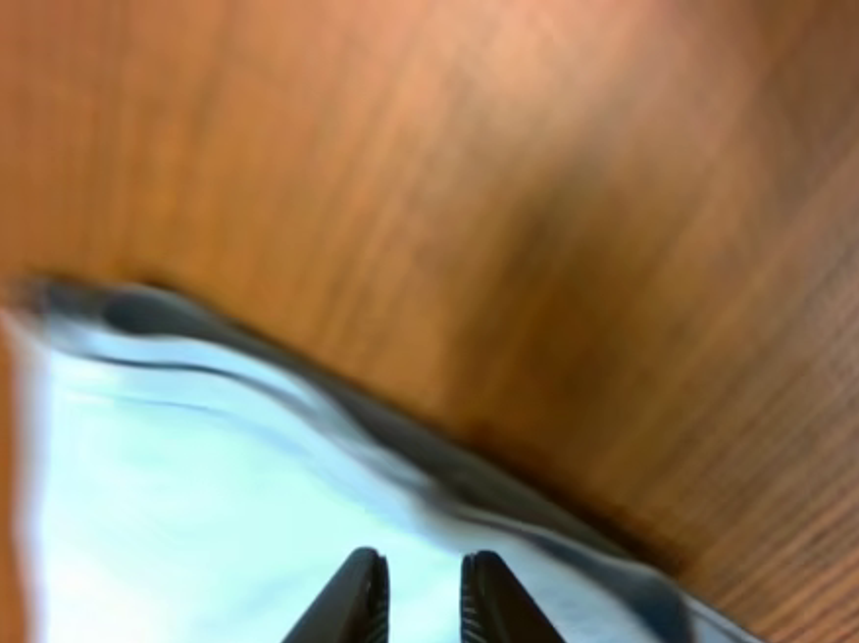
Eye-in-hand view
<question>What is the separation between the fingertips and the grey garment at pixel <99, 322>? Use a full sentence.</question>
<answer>The distance separating the grey garment at pixel <99, 322> from the fingertips is 0.088 m.</answer>
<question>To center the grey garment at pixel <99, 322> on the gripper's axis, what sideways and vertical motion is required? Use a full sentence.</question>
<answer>Aligning the claw with the grey garment at pixel <99, 322> in the gripper's frame takes 0.068 m left and 0.021 m up.</answer>
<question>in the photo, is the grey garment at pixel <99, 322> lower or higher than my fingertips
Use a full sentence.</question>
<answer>In the photo, the grey garment at pixel <99, 322> appears higher than the fingertips.</answer>
